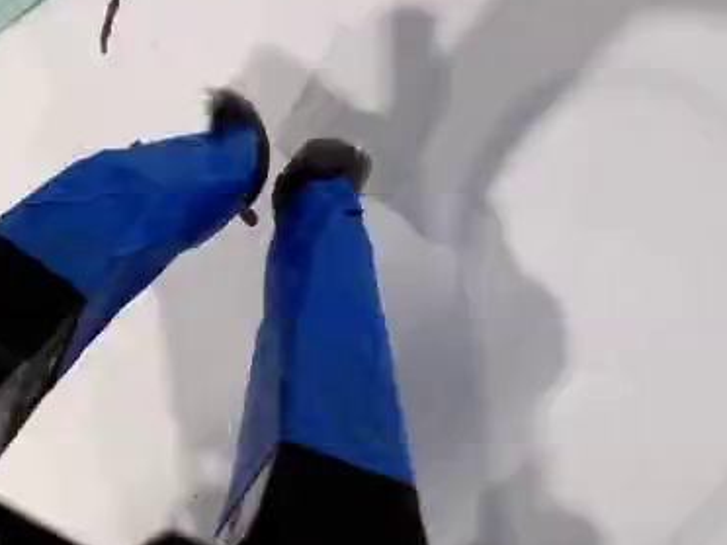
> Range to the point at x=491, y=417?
about 170 mm
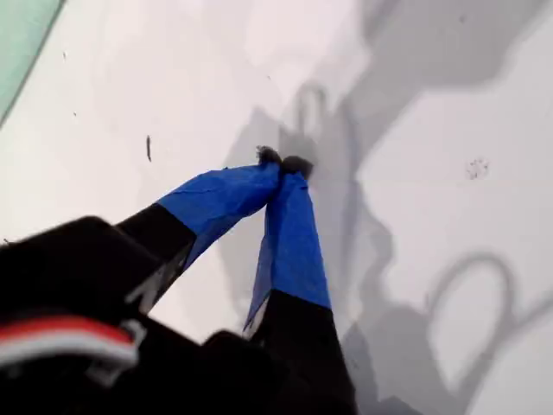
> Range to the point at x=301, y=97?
about 168 mm
